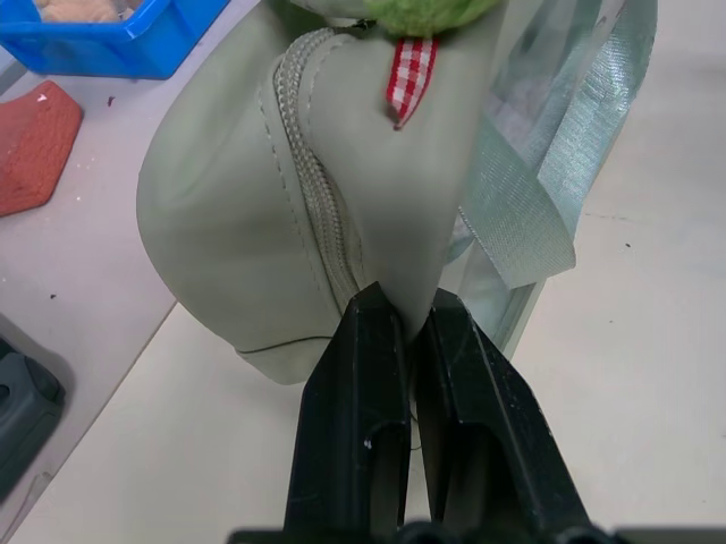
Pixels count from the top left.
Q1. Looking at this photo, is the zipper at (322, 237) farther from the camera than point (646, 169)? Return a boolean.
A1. False

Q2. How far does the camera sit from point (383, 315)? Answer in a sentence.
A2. I'd estimate 7.7cm.

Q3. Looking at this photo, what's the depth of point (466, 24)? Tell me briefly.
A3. 7.0cm or so.

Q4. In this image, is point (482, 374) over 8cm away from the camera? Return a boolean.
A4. False

